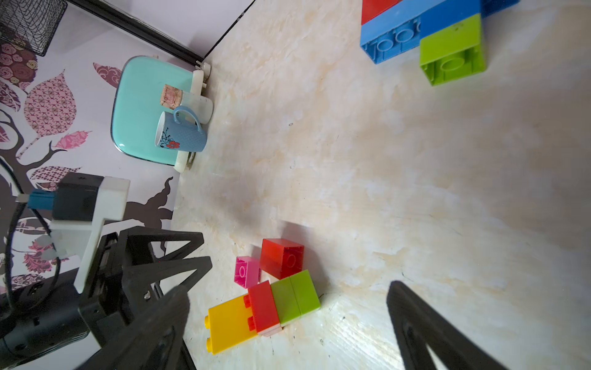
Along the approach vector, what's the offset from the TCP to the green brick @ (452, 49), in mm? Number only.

89

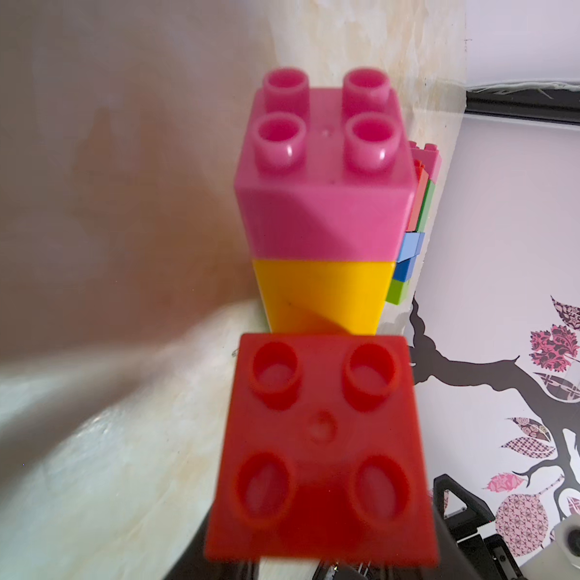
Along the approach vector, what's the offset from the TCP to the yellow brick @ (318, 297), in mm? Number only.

9

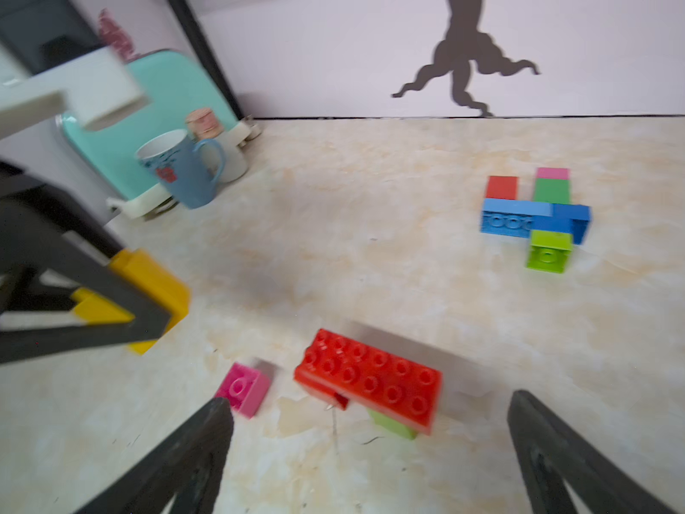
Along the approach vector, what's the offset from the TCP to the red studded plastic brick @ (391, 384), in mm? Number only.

67

